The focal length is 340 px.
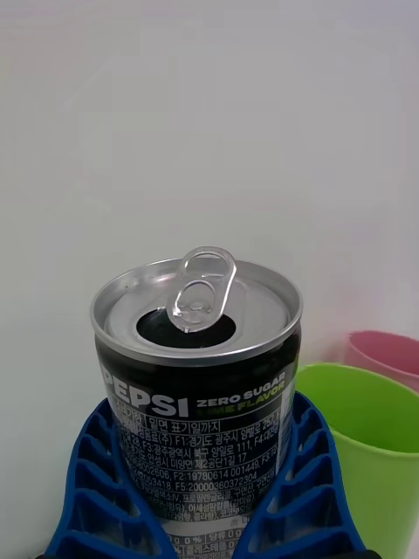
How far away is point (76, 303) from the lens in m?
0.34

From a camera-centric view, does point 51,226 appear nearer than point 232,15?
Yes

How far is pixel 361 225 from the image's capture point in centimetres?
53.2

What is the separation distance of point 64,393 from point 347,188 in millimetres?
454

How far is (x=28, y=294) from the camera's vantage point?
310 millimetres

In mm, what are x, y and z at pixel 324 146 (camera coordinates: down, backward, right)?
(-179, -453, 154)

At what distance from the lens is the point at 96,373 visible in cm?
36.5

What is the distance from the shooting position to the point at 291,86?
1.324ft

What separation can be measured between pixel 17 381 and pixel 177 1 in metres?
0.39

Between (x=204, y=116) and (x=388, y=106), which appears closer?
(x=204, y=116)

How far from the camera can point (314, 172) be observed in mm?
455

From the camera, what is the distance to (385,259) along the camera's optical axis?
23.15 inches

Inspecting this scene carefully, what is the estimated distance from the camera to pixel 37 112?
11.05 inches

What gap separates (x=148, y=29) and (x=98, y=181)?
0.14m

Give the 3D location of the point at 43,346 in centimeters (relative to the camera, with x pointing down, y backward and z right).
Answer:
(6.3, -32.9, -15.9)

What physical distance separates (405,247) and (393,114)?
0.750 feet

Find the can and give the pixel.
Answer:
[198, 392]

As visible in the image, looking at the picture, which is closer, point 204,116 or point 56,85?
point 56,85
